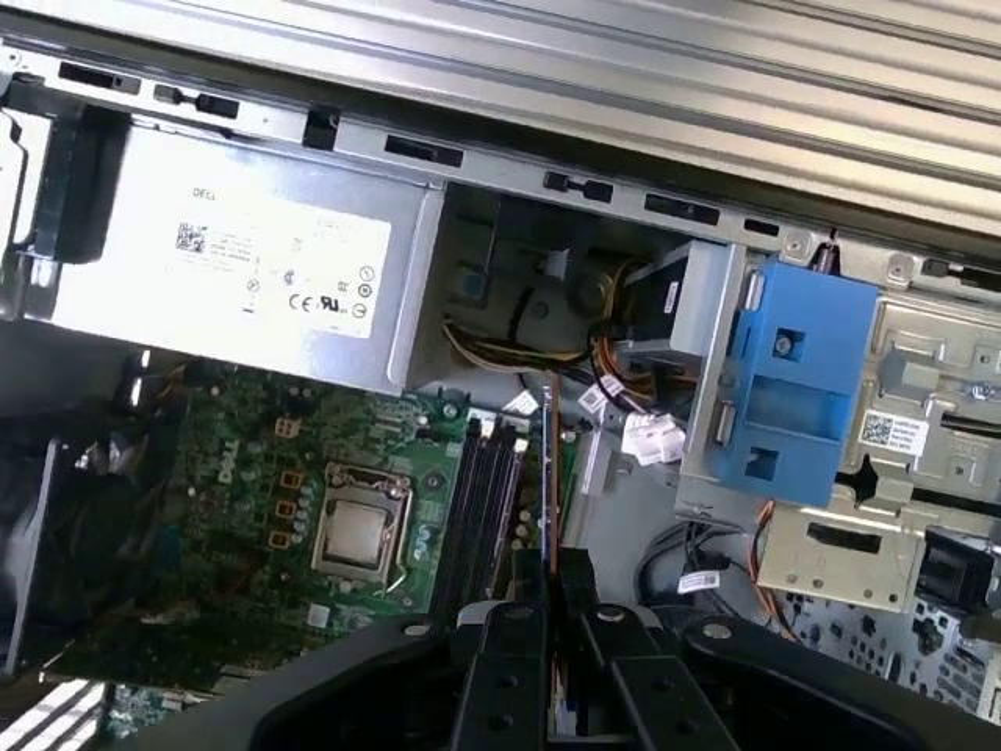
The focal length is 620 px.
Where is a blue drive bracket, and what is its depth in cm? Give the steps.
Pixel: (798, 348)
Edges: (764, 495), (816, 272)
Size in the image = √((816 - 764)² + (495 - 272)²) = 229 px
Physical size ≈ 8.1 cm
Distance from the camera = focal length × physical size / size in the image = 620 × 8.1 / 229 = 21.9 cm
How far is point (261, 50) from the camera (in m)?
0.20
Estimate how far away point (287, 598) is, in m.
0.37
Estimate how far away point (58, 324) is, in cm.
22.1
